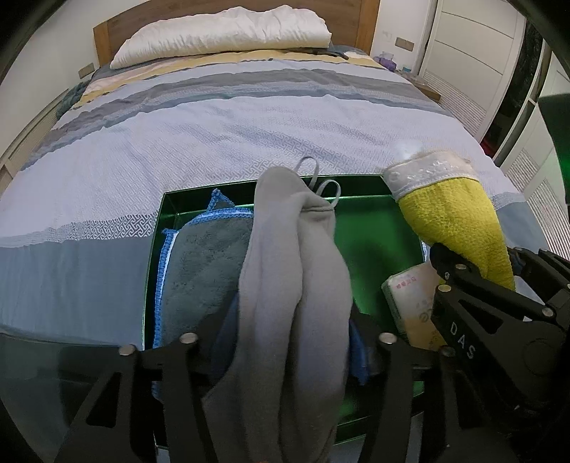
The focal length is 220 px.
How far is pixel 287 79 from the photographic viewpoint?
440mm

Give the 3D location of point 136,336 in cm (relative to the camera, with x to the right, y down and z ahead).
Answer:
(-12.6, 8.3, 14.3)

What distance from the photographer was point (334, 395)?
75 millimetres

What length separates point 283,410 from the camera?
7.8cm

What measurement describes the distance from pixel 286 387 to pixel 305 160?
0.245m

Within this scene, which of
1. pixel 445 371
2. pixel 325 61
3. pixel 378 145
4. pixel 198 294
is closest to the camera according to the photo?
pixel 445 371

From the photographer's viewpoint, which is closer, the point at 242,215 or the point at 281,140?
the point at 242,215

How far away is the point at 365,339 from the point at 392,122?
1.375ft

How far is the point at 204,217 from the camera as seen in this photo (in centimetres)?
15.2

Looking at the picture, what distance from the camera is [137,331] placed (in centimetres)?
14.5

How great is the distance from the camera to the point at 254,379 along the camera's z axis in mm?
79

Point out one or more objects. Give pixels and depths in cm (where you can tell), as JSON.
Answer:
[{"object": "green tray", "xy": [167, 221], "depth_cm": 19.1}, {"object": "folded grey cloth", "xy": [295, 270], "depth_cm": 9.5}, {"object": "tissue packet", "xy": [409, 299], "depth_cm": 14.3}, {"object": "white pillow", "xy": [221, 32]}]

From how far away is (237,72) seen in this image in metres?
0.480

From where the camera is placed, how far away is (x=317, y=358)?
0.080 m

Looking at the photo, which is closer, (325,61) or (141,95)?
(141,95)

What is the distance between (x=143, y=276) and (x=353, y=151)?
0.295 metres

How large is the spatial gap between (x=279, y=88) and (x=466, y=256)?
473mm

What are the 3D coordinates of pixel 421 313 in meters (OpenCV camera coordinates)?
(0.102, 0.055, 0.135)
